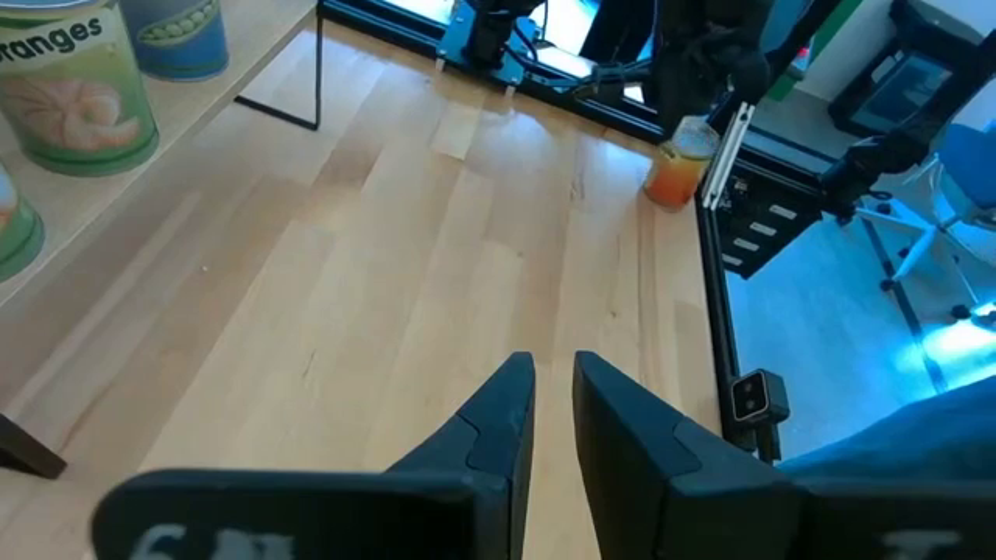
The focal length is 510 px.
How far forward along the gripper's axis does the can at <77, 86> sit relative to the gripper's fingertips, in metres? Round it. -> 0.17 metres
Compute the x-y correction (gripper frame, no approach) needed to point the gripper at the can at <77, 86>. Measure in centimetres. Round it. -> left: 22 centimetres, then up: 6 centimetres
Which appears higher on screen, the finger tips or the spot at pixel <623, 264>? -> the spot at pixel <623, 264>
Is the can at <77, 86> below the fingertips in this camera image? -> no
